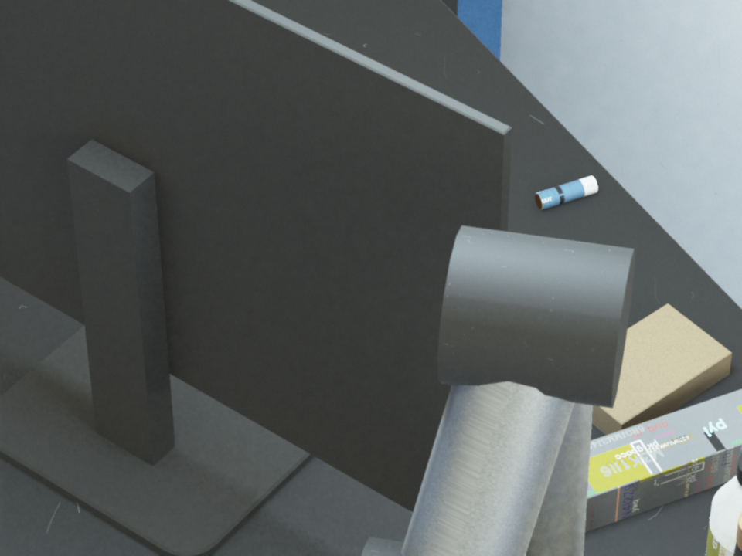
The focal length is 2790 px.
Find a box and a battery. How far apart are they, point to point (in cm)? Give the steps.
Box: pixel (662, 370), depth: about 206.9 cm
Battery: pixel (566, 192), depth: about 222.7 cm
Offset across the image: about 15.0 cm
Depth offset = 222.7 - 206.9 = 15.8 cm
Total distance = sqrt(offset across the image^2 + depth offset^2) = sqrt(15.0^2 + 15.8^2) = 21.8 cm
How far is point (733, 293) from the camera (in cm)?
287.7
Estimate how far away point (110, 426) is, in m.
2.027
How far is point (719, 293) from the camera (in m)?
2.162
